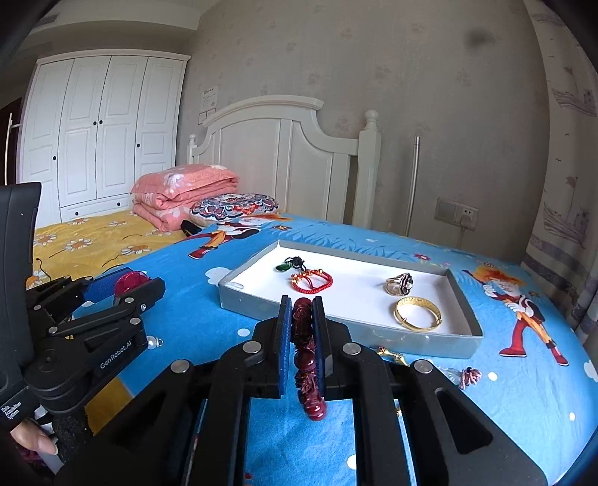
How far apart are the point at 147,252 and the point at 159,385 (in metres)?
0.887

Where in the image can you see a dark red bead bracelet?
[307,359]

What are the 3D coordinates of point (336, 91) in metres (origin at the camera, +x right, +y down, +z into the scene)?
(0.170, -0.730, 0.896)

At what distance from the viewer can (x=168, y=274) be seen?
1.030 ft

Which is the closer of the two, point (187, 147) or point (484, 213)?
point (484, 213)

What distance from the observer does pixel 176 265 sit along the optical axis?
0.342 meters

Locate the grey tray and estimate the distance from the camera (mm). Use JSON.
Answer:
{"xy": [254, 303], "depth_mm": 232}

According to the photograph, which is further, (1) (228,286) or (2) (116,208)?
(2) (116,208)

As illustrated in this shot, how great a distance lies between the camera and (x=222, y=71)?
1333 mm

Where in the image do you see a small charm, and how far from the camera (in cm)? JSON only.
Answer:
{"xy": [469, 375], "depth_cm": 14.2}

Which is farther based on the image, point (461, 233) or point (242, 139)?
point (242, 139)

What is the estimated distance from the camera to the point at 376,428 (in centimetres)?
3.8

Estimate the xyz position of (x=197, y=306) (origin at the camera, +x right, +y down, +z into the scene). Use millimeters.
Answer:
(-124, 71, 252)

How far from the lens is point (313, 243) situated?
1.583 ft

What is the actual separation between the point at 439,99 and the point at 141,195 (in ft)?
5.445

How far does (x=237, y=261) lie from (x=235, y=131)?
1.217m

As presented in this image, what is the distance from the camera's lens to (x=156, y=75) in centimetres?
142.8

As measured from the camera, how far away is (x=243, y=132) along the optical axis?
48.97 inches

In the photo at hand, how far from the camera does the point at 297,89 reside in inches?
40.08

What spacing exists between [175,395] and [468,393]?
22.9 cm
